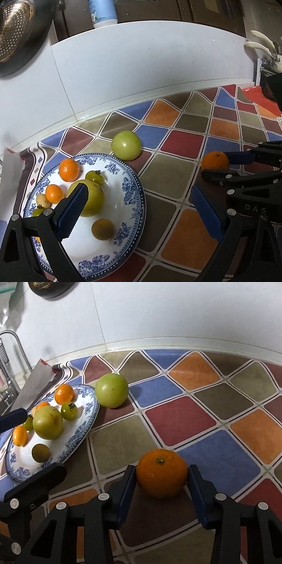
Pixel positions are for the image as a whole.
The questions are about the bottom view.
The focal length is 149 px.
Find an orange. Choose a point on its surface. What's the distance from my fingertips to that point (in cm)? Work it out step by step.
Where the fingertips would meet: at (162, 469), depth ≈ 12.9 cm
Orange: at (161, 472), depth ≈ 10.0 cm
Forward = object depth - fingertip depth = 10.0 - 12.9 = -2.9 cm
Right of the fingertips ≈ -0.1 cm
Down from the fingertips ≈ -0.6 cm
Total distance = sqrt(forward^2 + right^2 + down^2) = sqrt((-2.9)^2 + (-0.1)^2 + (-0.6)^2) = 3.0 cm
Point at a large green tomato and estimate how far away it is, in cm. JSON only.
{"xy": [112, 390], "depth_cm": 18.4}
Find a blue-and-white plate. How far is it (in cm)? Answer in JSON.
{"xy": [87, 417], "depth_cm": 18.7}
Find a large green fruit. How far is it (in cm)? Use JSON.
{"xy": [48, 423], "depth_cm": 15.4}
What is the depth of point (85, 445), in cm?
16.7
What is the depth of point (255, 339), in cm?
19.4
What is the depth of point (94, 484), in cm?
13.3
